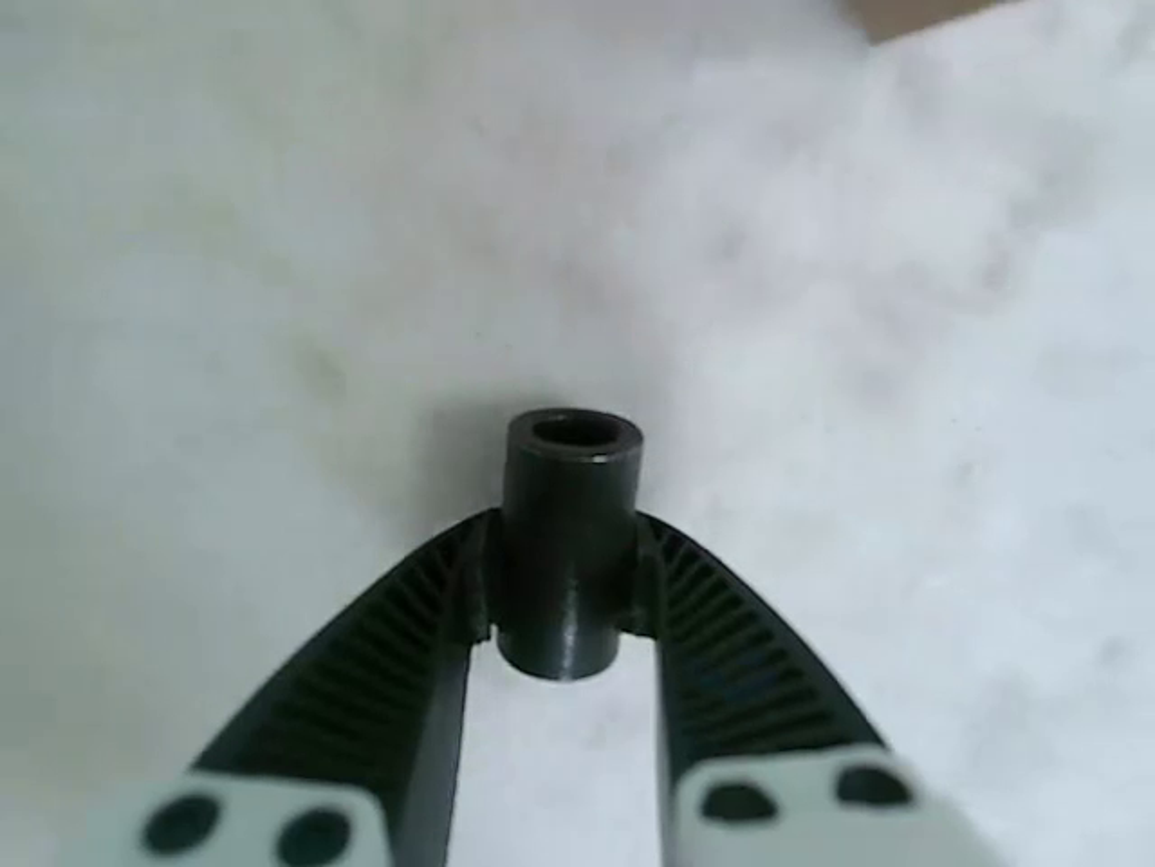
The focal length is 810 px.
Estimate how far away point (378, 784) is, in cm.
7.8
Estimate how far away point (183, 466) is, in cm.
12.6
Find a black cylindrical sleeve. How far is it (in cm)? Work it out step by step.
Location: (572, 497)
Edges: (558, 677), (577, 411)
Size in the image = √((577 - 558)² + (677 - 411)²) = 267 px
Actual size ≈ 3.9 cm
Depth = focal length · actual size / size in the image = 810 · 3.9 / 267 = 11.8 cm
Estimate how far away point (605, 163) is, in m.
0.116
